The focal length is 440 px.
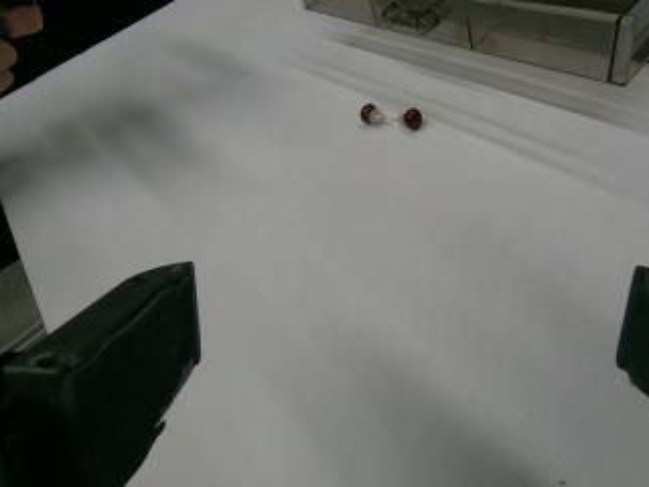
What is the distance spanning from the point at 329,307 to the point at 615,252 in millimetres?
121

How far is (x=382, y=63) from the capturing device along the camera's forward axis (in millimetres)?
304

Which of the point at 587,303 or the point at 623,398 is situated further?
the point at 587,303

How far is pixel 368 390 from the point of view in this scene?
6.66 inches

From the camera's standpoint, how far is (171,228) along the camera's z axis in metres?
0.272

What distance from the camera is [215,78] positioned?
37.4 centimetres

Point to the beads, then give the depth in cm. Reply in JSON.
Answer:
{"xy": [414, 118], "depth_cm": 24.3}

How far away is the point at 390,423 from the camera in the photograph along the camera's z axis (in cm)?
15.9

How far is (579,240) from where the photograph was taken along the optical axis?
0.572 ft

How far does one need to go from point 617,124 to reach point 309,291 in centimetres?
17.0

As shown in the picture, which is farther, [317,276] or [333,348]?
[317,276]

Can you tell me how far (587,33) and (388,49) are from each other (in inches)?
6.48

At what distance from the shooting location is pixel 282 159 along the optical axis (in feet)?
0.906

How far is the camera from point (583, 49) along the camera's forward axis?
0.174m

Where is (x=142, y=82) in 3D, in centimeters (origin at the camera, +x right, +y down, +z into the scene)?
(-16.4, -14.7, 41.7)

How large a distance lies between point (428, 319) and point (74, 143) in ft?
1.144

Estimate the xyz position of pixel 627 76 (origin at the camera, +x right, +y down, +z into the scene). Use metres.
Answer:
(0.126, -0.070, 0.172)
